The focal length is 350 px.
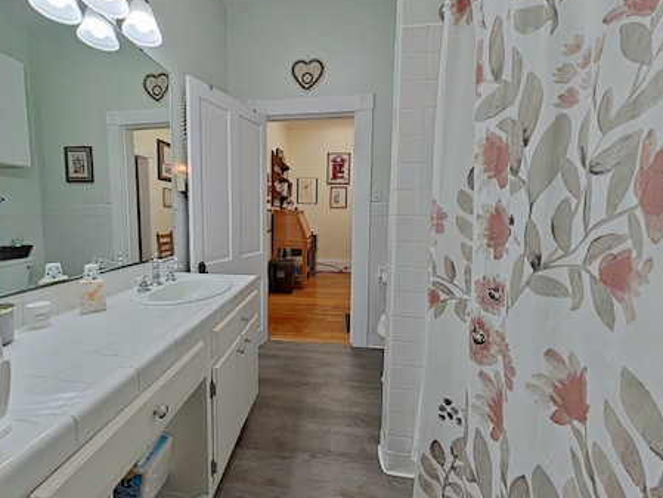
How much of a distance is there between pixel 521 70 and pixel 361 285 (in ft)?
7.59

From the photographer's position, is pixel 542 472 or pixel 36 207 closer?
pixel 542 472

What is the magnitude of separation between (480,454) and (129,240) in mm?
1592

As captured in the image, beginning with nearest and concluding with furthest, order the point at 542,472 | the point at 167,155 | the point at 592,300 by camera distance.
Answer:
the point at 592,300, the point at 542,472, the point at 167,155

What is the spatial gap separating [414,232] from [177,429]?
123 centimetres

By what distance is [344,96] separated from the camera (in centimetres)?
272

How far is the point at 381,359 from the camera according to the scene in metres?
2.79

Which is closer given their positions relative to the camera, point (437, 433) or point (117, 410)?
point (117, 410)

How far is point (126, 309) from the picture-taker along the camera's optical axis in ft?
4.25

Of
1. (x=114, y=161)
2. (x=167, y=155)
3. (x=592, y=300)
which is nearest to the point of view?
(x=592, y=300)

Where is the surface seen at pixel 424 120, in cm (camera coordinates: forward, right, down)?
(148, 37, -53)

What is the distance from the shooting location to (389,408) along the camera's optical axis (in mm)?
1684

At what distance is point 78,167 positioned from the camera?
4.18 ft

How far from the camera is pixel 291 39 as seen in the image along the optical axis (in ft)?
8.85

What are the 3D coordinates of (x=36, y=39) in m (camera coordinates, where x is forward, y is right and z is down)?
(1.10, -1.04, -0.74)

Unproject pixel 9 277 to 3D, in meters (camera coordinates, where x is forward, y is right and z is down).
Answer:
(1.06, -1.06, 0.09)

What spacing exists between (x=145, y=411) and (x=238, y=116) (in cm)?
206

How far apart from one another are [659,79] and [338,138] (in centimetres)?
574

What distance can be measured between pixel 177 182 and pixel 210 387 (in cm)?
126

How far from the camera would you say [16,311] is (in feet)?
3.48

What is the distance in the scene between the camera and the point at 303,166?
6.12 metres

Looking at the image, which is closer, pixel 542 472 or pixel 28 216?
pixel 542 472

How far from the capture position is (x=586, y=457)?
63 cm
